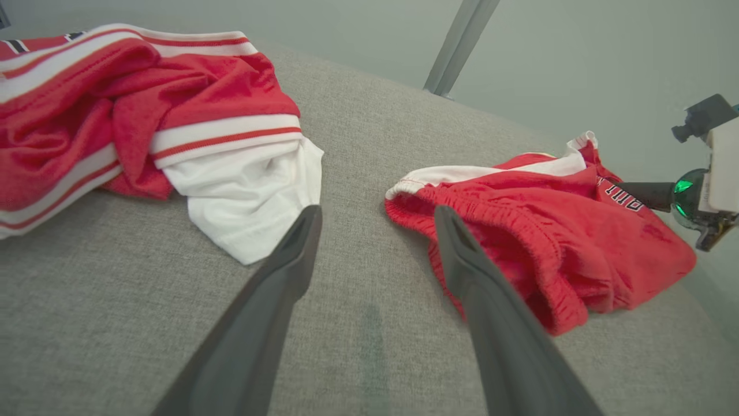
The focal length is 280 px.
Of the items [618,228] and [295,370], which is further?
[618,228]

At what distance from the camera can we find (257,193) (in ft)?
0.510

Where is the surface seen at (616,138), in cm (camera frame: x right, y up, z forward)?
(69.8, 16.9, 77.6)

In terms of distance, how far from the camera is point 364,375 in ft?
0.436

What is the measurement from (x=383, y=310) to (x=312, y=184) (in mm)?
87

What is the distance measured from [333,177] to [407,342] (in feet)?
0.378

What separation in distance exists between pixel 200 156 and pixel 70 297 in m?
0.085

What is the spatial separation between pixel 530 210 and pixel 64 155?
240 mm

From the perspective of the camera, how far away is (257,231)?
14.7 cm

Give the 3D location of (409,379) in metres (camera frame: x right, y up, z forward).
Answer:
(0.020, -0.089, 0.137)

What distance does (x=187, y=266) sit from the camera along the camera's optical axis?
0.454 ft

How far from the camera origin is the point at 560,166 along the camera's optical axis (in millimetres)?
245

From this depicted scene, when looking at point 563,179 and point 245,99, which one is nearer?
point 245,99

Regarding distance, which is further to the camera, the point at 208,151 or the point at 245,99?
the point at 245,99

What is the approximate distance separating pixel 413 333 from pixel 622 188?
0.862 feet

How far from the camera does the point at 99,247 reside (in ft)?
0.432

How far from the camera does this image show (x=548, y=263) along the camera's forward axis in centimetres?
14.4

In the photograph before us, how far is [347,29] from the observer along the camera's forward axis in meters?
0.592

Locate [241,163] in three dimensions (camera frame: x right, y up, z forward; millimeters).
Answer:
(-72, 20, 157)

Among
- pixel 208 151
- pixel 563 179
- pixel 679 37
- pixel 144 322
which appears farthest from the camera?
pixel 679 37

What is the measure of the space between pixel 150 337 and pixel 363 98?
25.6 centimetres

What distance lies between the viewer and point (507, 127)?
36.0cm

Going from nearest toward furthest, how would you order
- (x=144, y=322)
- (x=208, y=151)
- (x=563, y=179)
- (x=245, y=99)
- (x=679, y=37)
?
1. (x=144, y=322)
2. (x=208, y=151)
3. (x=245, y=99)
4. (x=563, y=179)
5. (x=679, y=37)
